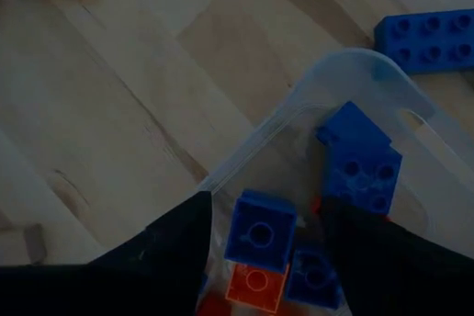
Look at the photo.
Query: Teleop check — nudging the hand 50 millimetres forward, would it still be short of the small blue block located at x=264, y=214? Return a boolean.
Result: False
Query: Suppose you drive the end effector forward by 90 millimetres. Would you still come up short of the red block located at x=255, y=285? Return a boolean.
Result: False
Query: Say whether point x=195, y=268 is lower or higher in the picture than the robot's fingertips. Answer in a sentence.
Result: In the picture, point x=195, y=268 appears lower than the robot's fingertips.
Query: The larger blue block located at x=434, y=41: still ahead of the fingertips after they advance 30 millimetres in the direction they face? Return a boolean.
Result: True
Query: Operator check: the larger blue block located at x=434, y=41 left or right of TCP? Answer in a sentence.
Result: To grasp the larger blue block located at x=434, y=41, the jaws have to slide right.
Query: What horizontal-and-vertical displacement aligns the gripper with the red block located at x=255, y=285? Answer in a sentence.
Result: For a straight-on approach to the red block located at x=255, y=285, shift the end effector 2 millimetres left and 80 millimetres down.
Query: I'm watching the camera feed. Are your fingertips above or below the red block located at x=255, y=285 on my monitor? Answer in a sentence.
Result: In the camera image, the fingertips are above the red block located at x=255, y=285.
